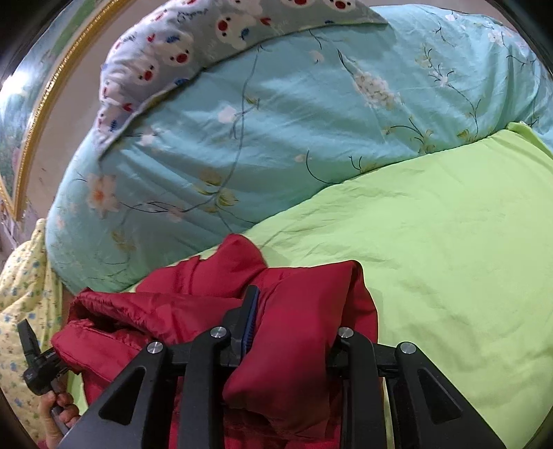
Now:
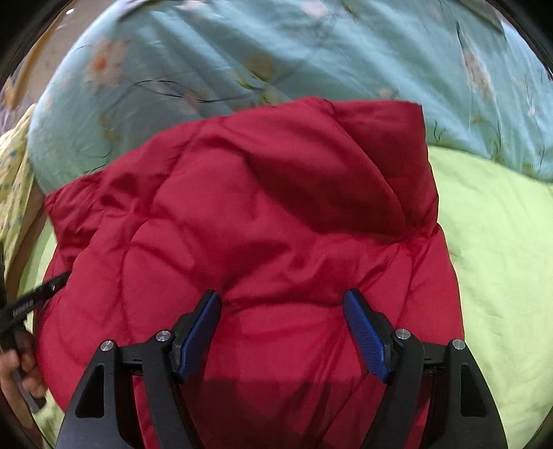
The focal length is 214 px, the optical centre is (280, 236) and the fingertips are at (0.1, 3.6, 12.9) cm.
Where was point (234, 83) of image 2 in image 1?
[198, 194]
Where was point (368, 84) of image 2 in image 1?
[285, 158]
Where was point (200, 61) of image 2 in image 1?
[170, 184]
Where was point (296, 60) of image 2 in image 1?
[230, 164]
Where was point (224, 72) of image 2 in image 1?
[188, 188]
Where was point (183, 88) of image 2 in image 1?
[166, 205]
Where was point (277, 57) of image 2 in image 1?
[218, 167]
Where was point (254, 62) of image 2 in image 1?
[204, 174]
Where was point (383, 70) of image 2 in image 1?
[292, 141]
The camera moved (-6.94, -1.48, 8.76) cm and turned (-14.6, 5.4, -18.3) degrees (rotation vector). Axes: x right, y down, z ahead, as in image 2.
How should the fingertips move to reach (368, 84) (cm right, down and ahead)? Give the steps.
Match in image 1: (285, 158)
Lens distortion: too large to triangulate
Estimated depth ≈ 17.8 cm
Right of the camera ≈ 9.7 cm
Down from the camera ≈ -16.8 cm
From the fingertips = (right, down, depth) − fingertips = (9.7, -16.8, 17.8) − (0.1, 3.6, 12.9) = (9.6, -20.4, 4.9) cm
Between the fingers? no
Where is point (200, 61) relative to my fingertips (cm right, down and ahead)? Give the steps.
Match in image 1: (170, 184)
Lens distortion: too large to triangulate
Estimated depth ≈ 17.2 cm
Right of the camera ≈ -9.3 cm
Down from the camera ≈ -20.3 cm
From the fingertips = (right, down, depth) − fingertips = (-9.3, -20.3, 17.2) − (0.1, 3.6, 12.9) = (-9.4, -23.9, 4.3) cm
Between the fingers? no
